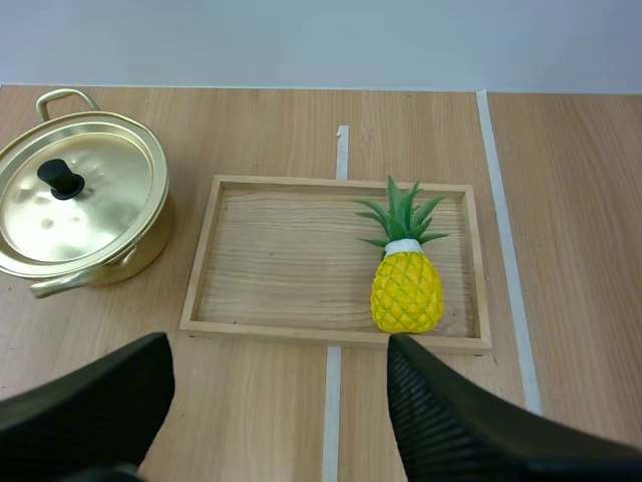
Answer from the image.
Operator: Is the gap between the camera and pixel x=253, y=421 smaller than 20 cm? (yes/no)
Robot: No
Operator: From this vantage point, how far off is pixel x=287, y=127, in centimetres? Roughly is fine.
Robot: 45 cm
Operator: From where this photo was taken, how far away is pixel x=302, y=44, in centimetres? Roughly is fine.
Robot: 42 cm
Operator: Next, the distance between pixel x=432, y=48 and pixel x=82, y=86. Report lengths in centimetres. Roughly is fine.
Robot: 43 cm
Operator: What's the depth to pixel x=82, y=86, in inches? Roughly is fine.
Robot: 19 in
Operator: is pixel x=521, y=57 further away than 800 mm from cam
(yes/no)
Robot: No
